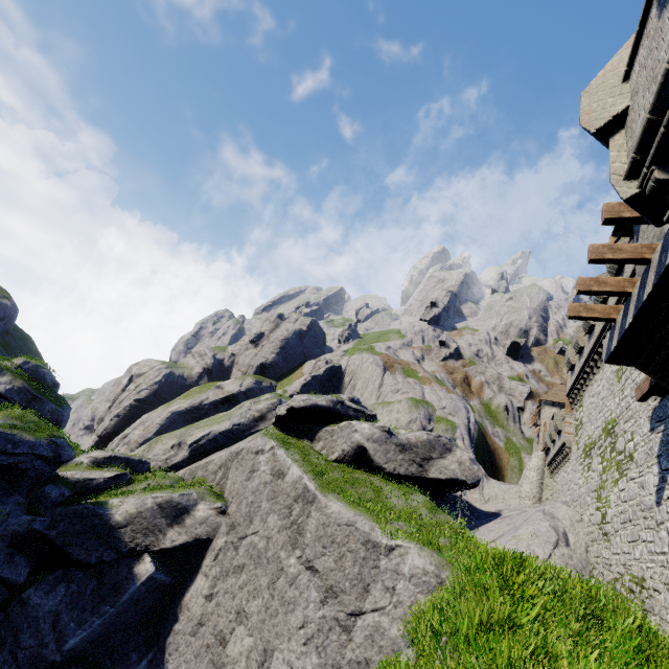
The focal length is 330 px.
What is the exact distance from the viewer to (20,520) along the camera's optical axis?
20828mm

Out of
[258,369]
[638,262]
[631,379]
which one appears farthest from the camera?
[258,369]

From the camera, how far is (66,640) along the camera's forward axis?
21.7 meters

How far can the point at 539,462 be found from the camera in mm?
35562

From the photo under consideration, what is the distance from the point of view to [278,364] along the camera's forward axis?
72312 mm

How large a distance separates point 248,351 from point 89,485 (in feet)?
155

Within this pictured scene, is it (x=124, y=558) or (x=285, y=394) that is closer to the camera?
(x=124, y=558)

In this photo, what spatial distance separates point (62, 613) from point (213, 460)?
13.4 m

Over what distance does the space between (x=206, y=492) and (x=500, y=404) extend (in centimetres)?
5197

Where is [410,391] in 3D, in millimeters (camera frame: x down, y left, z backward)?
(9021, -12001, -52969)

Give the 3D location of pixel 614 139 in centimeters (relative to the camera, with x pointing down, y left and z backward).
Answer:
(-359, -516, -617)

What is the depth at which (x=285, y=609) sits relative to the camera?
18.8 m

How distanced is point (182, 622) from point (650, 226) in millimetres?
35509

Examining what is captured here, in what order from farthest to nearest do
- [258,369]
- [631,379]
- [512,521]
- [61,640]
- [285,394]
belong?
[258,369] > [285,394] > [512,521] > [61,640] > [631,379]

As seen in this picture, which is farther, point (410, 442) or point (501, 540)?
point (410, 442)

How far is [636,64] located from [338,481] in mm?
24960

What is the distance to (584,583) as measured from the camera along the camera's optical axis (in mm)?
10352

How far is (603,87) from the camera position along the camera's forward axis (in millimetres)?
6738

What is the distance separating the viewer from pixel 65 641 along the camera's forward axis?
2170cm

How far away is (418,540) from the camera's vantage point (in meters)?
18.0

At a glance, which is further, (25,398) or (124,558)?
(25,398)

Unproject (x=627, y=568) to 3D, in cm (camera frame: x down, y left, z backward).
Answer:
(998, -1253, -1429)

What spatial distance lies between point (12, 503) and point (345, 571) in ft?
69.3
